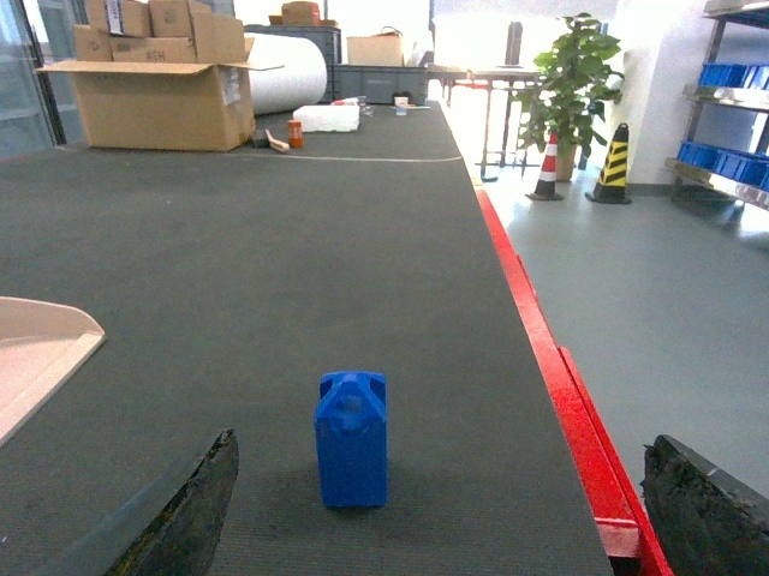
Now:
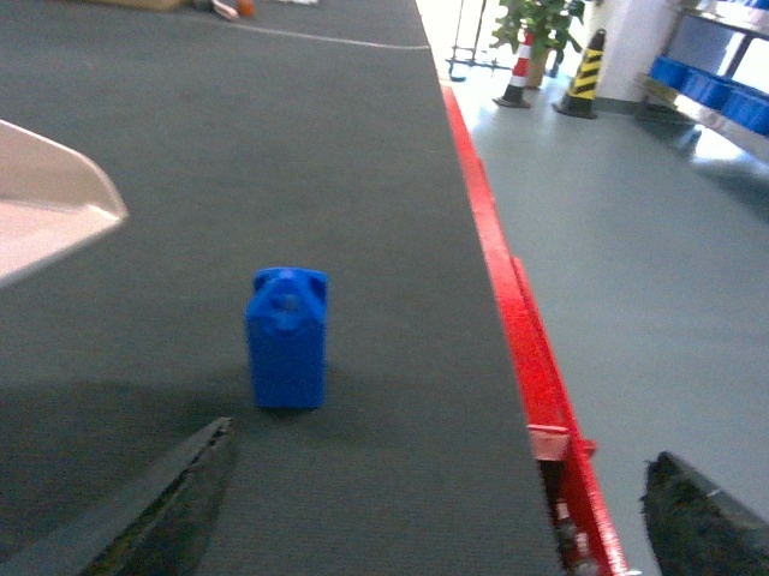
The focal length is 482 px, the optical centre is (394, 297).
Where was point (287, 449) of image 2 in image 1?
[356, 548]
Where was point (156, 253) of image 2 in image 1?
[227, 363]
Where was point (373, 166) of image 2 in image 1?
[418, 270]
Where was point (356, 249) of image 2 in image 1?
[408, 348]
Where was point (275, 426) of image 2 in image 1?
[343, 525]
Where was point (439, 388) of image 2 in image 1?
[499, 482]
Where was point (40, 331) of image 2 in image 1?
[129, 440]
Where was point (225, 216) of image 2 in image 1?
[286, 326]
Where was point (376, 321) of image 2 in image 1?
[432, 417]
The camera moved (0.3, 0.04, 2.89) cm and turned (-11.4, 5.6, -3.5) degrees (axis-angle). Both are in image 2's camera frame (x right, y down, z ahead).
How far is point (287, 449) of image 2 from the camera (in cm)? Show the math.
In image 1: (356, 548)
Lens distortion: small
Corrected for the turn = (356, 548) rotated by (11.4, -5.6, 3.5) degrees = (301, 435)
Parallax in x = 301 − 287 = 14 px
Pixels from centre = 301 − 394 = -93 px
Depth = (focal length × move right − pixels from centre × move ahead) ÷ parallax = (482 × 0.3 − (-93) × 2.89) ÷ 14 = (144.6 − (-268.77)) ÷ 14 = 413.37 ÷ 14 = 29.5 cm
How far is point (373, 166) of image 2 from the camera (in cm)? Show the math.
In image 1: (418, 270)
Lens distortion: small
Corrected for the turn = (418, 270) rotated by (11.4, -5.6, 3.5) degrees = (375, 172)
Parallax in y = 172 − 166 = 6 px, too small to triangulate
Depth by eye ≈ 67.1 cm
